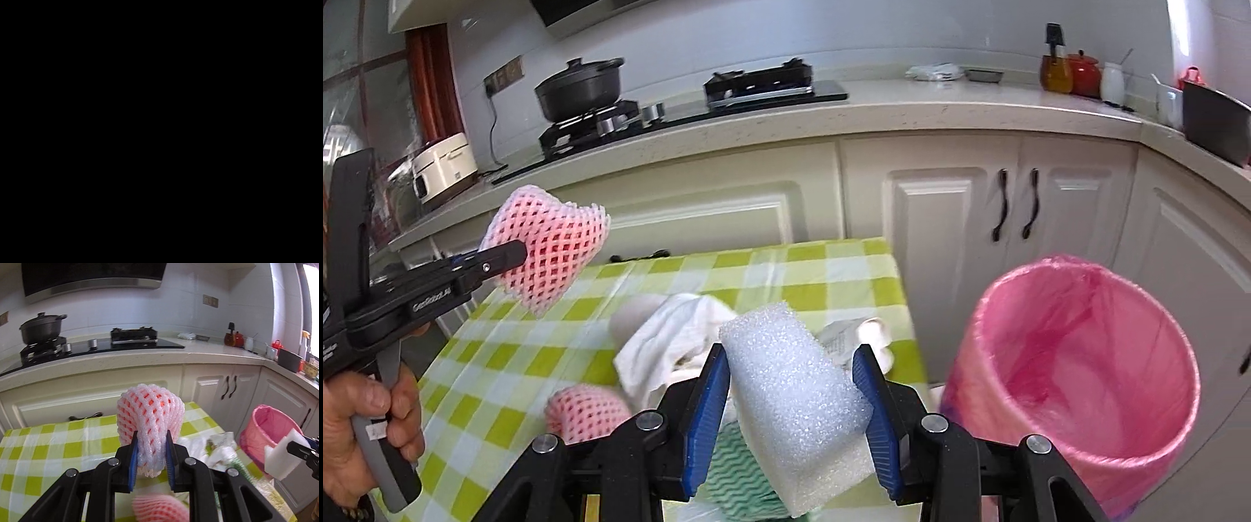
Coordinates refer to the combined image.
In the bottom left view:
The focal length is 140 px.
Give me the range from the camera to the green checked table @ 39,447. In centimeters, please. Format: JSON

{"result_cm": 28.0}

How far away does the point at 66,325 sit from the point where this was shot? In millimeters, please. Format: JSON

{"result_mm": 704}

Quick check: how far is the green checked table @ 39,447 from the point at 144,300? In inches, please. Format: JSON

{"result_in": 39.7}

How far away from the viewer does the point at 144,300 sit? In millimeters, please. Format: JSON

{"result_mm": 827}

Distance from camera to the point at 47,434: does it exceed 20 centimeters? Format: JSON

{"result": true}

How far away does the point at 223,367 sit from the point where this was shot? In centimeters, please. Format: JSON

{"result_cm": 58.4}

